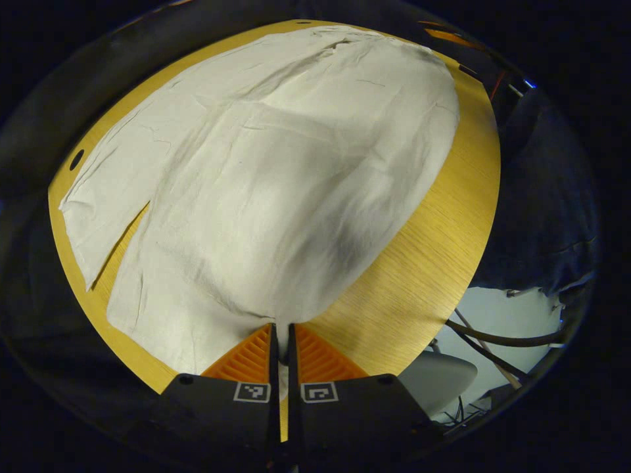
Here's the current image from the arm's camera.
Relative to the camera, the spot at pixel [280, 89] sits at a depth of six inches.
The camera sees the spot at pixel [211, 172] at a depth of six inches.
The distance from the camera to the spot at pixel [287, 320] is five inches.
Of the spot at pixel [329, 110] and the spot at pixel [235, 370], the lower depth value goes to the spot at pixel [235, 370].
The spot at pixel [385, 181] lies at roughly six inches from the camera.
The 3D distance between the spot at pixel [211, 172] and the spot at pixel [314, 255] comes to four inches.
